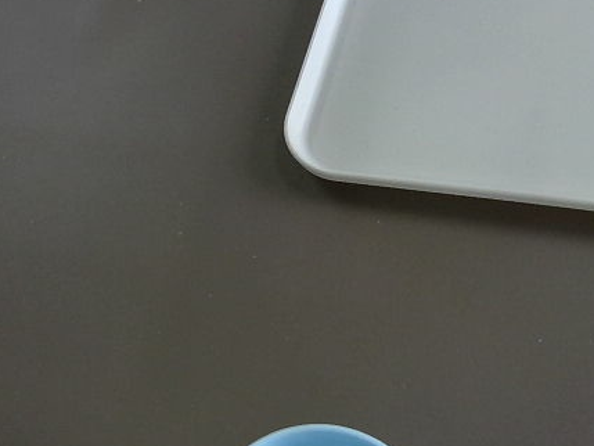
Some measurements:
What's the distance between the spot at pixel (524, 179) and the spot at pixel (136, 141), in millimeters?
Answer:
215 mm
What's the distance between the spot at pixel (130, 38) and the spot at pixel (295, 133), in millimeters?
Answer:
151 mm
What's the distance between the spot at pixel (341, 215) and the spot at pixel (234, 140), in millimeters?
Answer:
80 mm
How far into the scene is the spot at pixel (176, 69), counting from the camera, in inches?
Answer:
15.5 in
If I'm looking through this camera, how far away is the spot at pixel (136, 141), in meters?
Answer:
0.376 m
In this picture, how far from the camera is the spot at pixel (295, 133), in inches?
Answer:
13.4 in
